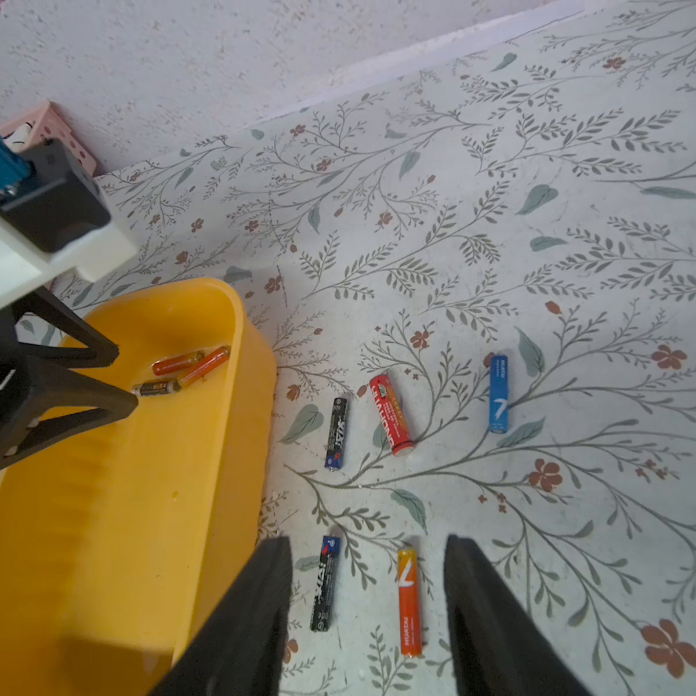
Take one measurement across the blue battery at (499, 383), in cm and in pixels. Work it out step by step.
True size ~ 4.3 cm
Opposite edges: (498, 433), (500, 354)
Size in the image = sqrt((500 - 498)**2 + (433 - 354)**2) = 79 px
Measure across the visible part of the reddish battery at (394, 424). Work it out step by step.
True size ~ 4.7 cm
Opposite edges: (378, 376), (404, 452)
Size in the image = sqrt((404 - 378)**2 + (452 - 376)**2) = 80 px
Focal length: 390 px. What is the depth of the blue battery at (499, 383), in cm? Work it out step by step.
Depth = focal length * true size / size in the image = 390 * 4.3 / 79 = 21.2 cm
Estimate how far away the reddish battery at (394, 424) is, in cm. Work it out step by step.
Depth = focal length * true size / size in the image = 390 * 4.7 / 80 = 22.9 cm
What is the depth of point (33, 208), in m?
0.159
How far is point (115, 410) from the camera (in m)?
0.236
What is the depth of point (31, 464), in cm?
25.2
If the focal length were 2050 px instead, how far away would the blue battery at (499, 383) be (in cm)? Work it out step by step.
Depth = focal length * true size / size in the image = 2050 * 4.3 / 79 = 111.6 cm
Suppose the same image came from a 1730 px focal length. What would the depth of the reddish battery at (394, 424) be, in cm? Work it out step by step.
Depth = focal length * true size / size in the image = 1730 * 4.7 / 80 = 101.6 cm
